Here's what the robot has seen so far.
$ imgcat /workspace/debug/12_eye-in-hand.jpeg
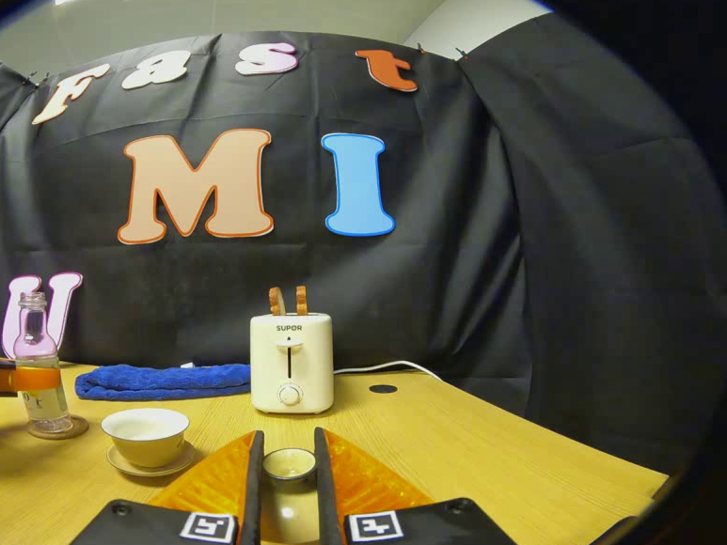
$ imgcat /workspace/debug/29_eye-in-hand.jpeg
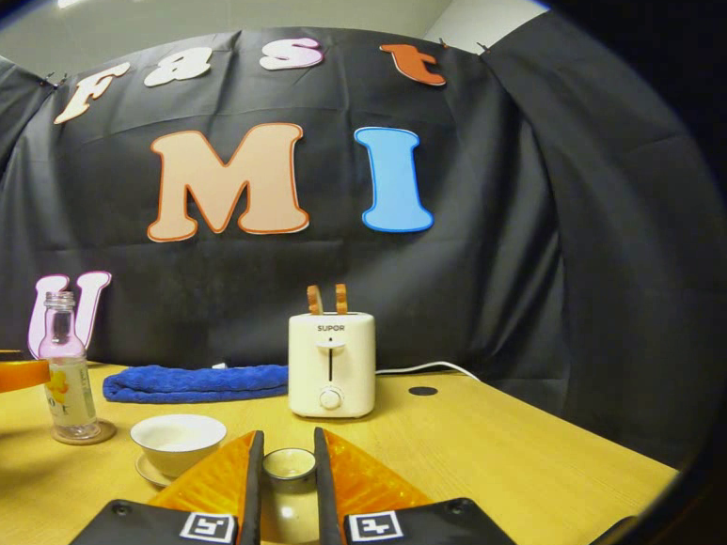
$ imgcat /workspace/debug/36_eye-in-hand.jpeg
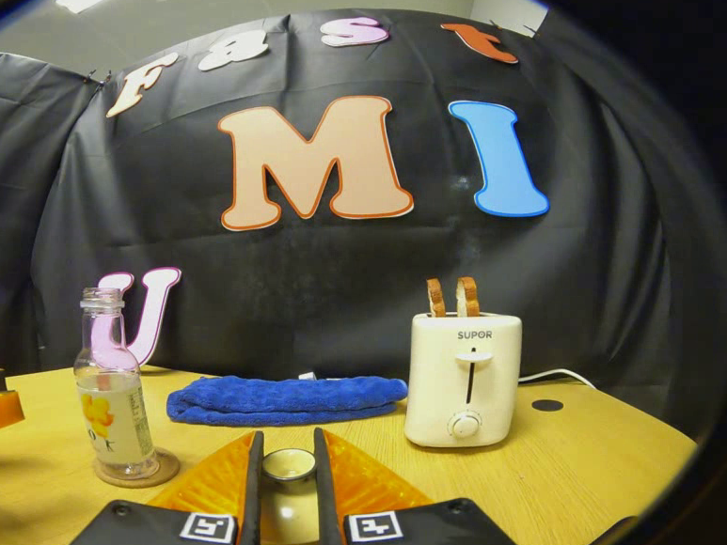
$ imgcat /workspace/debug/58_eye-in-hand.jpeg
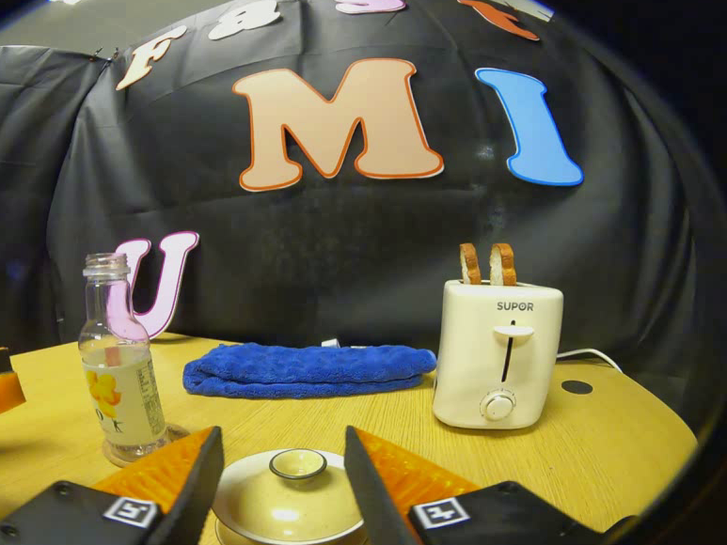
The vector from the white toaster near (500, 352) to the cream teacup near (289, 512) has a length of 24.2 cm.
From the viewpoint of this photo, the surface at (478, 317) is 28.3 cm away.
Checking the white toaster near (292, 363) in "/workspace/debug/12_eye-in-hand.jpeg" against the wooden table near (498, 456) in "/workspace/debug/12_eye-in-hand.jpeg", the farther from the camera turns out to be the white toaster.
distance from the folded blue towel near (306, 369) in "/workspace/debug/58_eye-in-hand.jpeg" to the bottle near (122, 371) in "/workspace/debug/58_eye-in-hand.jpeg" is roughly 26.0 cm
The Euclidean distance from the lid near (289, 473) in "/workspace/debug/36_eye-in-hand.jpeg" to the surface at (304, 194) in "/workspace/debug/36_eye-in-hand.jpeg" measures 57.7 cm.
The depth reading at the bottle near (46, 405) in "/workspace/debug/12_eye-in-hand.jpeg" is 16.8 cm.
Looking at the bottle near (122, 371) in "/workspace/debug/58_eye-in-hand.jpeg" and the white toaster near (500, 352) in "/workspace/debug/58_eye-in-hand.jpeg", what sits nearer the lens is the bottle.
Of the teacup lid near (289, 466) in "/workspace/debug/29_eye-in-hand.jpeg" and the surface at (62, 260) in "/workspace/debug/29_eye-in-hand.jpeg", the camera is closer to the teacup lid near (289, 466) in "/workspace/debug/29_eye-in-hand.jpeg".
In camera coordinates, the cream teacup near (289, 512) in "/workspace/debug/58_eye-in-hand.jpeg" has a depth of 10.2 cm.
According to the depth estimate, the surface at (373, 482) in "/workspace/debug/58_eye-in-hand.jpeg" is 8.2 cm from the camera.
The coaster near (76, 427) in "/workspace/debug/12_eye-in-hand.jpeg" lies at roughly 20.4 cm from the camera.
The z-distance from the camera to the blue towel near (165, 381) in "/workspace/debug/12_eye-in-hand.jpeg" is 42.5 cm.
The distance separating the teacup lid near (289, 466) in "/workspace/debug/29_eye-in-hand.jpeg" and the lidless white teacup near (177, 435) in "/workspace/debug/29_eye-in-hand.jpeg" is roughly 19.0 cm.
